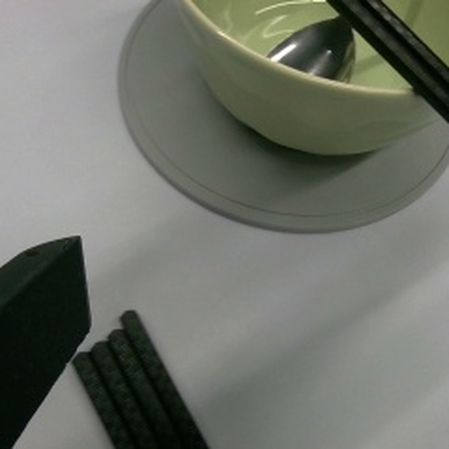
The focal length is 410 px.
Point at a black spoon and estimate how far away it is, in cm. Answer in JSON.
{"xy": [317, 49], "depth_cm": 15.2}
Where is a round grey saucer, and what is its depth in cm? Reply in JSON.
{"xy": [212, 178], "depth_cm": 16.5}
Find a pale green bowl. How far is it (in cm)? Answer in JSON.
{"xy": [298, 105], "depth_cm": 11.8}
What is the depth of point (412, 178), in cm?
17.1
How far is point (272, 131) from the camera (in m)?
0.146
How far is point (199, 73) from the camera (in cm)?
18.5
